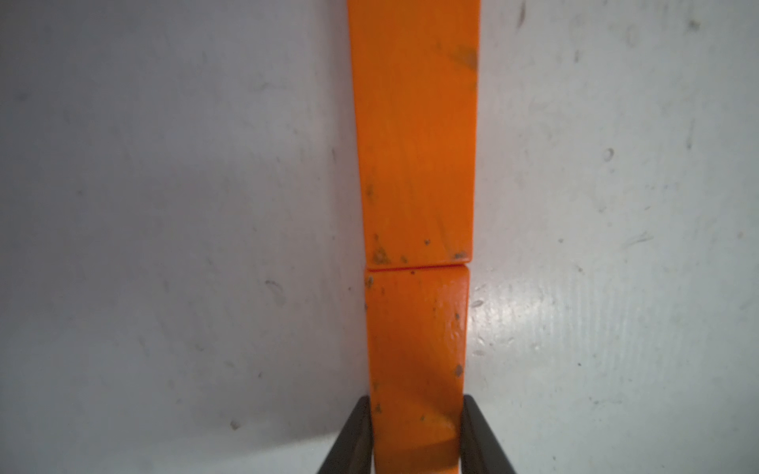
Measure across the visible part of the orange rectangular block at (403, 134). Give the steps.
Actual size ≈ 2.8 cm
Edges: (357, 134), (475, 134)
Size in pixels = 475 − 357 = 118 px
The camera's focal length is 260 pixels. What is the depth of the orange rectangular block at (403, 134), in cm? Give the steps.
Distance from the camera = focal length × actual size ÷ size in pixels = 260 × 2.8 ÷ 118 = 6.2 cm
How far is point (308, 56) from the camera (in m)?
0.067
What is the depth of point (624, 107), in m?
0.079
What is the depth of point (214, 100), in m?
0.067
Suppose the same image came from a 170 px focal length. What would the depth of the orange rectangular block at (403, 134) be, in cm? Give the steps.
Distance from the camera = focal length × actual size ÷ size in pixels = 170 × 2.8 ÷ 118 = 4.0 cm
